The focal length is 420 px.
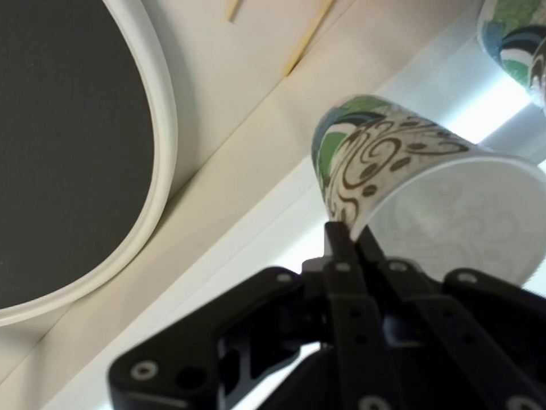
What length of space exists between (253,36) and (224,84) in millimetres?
44

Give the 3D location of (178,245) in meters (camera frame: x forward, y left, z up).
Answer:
(0.355, 0.080, -0.035)

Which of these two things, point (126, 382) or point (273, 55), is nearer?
point (126, 382)

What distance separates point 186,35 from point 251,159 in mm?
103

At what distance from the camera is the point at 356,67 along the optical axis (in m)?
0.282

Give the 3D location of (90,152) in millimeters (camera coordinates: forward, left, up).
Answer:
(327, 144, 41)

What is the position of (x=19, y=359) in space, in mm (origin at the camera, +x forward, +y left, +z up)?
(519, 318, -193)

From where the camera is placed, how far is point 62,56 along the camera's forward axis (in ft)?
0.907

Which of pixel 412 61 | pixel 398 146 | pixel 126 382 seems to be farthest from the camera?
pixel 412 61

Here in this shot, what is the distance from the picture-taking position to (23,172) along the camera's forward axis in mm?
327

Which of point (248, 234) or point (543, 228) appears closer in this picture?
point (543, 228)

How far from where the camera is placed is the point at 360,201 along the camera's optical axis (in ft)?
0.512

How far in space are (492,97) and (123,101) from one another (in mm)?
256

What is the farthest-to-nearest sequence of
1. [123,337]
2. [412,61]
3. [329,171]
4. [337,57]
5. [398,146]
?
1. [123,337]
2. [337,57]
3. [412,61]
4. [329,171]
5. [398,146]

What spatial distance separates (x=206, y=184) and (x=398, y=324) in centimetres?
27.6

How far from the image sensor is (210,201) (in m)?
0.349

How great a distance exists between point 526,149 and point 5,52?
0.343 meters

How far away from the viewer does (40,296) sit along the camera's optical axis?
421mm

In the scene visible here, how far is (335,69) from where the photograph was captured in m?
0.300

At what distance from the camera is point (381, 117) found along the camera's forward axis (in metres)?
0.186

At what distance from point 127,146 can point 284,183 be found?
0.133m

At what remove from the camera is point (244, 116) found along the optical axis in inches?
14.20

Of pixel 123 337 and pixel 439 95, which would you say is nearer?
pixel 439 95
